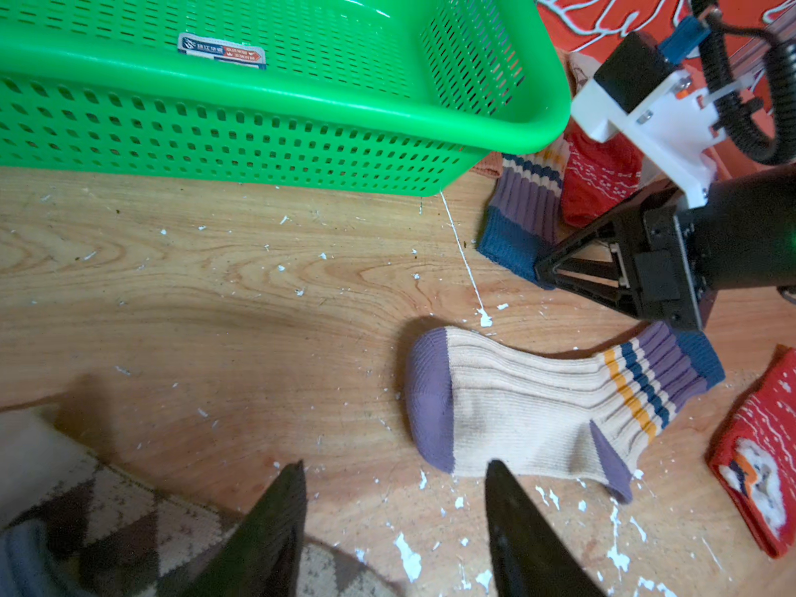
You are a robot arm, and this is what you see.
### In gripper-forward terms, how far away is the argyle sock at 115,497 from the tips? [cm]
2.2 centimeters

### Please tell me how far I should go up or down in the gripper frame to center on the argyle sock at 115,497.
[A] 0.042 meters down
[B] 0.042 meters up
A

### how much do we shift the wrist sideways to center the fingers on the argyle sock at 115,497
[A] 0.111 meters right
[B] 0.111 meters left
B

